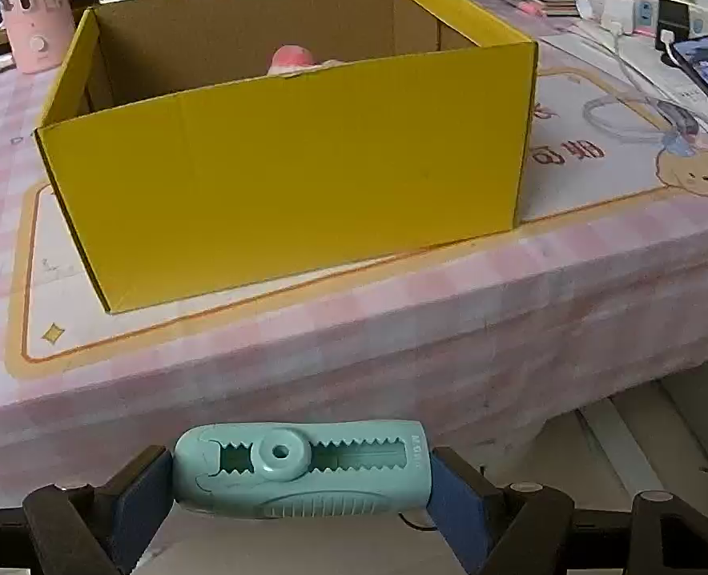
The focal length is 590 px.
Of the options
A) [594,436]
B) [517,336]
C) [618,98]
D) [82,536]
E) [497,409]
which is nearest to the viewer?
[82,536]

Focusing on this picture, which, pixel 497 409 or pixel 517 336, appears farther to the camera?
pixel 497 409

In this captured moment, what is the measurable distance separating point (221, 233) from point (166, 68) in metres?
0.210

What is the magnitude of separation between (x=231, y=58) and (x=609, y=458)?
0.972 metres

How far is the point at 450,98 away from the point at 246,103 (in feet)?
0.321

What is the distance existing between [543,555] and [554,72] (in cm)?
54.4

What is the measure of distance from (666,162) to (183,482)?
427mm

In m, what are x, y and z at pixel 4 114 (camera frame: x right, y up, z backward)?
(-0.361, 0.187, -0.533)

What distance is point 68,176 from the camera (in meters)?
0.244

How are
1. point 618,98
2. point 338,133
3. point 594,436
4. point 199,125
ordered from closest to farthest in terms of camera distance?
point 199,125 → point 338,133 → point 618,98 → point 594,436

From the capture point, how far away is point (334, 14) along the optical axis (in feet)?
1.435

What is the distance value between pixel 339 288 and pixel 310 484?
194 mm

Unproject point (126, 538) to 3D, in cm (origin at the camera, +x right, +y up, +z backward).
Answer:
(-4.1, -4.6, -9.7)

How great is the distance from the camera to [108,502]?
0.316 feet

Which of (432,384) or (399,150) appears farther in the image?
(432,384)

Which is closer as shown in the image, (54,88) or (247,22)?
(54,88)

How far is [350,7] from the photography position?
0.437 m

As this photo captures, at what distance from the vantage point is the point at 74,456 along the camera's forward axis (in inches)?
11.80

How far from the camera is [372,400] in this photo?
0.347m

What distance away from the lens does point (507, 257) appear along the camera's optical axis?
335mm

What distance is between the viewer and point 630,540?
74 mm

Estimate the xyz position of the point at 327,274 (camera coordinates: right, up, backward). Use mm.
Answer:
(-15, 7, -326)

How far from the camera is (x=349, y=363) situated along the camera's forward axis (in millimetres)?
321
